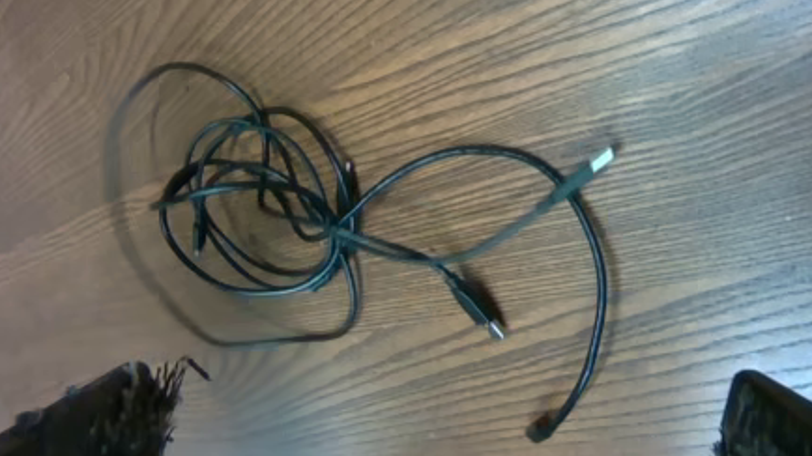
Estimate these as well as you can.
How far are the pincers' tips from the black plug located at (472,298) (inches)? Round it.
11 inches
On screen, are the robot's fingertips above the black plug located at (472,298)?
no
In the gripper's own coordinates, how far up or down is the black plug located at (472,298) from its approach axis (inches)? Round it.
6 inches down
